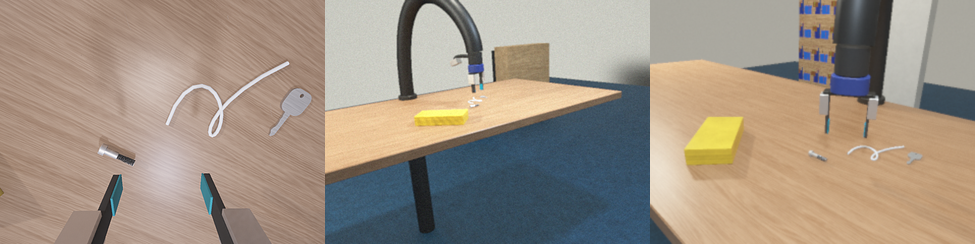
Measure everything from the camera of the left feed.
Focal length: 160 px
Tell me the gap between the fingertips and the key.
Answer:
15.0 cm
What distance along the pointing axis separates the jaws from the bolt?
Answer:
4.6 cm
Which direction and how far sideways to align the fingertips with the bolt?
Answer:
4.9 cm to the left
